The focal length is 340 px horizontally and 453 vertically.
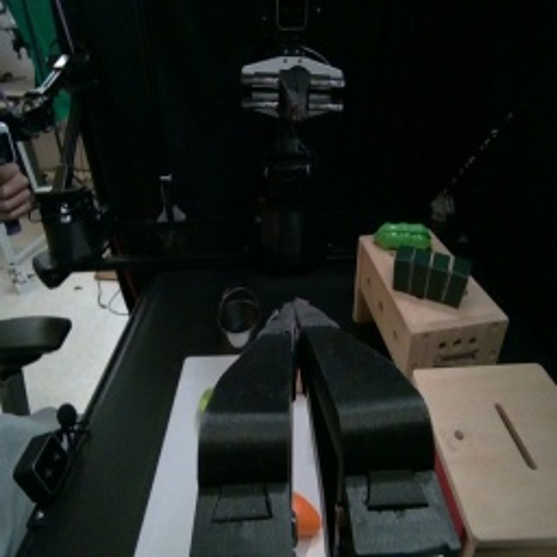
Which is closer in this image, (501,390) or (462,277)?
(501,390)

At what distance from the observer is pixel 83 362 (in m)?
1.57

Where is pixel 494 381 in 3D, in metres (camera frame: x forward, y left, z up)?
(0.371, -0.235, -0.086)

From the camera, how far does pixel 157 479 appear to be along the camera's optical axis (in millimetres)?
432

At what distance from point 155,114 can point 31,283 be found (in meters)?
1.82

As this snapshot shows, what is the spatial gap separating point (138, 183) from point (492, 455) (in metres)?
0.85

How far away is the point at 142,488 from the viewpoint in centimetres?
42.8

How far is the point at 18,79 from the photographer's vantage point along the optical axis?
8.227ft

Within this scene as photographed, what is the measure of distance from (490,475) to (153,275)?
73.2 cm

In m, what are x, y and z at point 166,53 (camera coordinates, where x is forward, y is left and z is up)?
(0.762, 0.256, 0.376)

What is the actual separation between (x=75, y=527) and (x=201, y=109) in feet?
2.17

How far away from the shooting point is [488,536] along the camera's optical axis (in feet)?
0.85

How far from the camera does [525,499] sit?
0.913 feet

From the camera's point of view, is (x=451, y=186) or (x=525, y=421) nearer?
(x=525, y=421)

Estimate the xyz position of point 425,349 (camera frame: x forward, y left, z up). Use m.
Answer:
(0.431, -0.183, -0.069)

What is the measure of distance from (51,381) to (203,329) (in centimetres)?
121.9

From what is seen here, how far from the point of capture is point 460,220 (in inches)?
35.95

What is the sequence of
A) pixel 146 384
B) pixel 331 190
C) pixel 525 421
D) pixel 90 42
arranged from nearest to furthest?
pixel 525 421
pixel 146 384
pixel 90 42
pixel 331 190

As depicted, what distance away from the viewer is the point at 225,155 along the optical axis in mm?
846

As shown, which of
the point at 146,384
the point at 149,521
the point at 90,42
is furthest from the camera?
the point at 90,42

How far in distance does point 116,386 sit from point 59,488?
0.15 metres

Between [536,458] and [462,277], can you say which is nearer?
[536,458]

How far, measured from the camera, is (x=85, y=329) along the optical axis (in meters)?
1.75
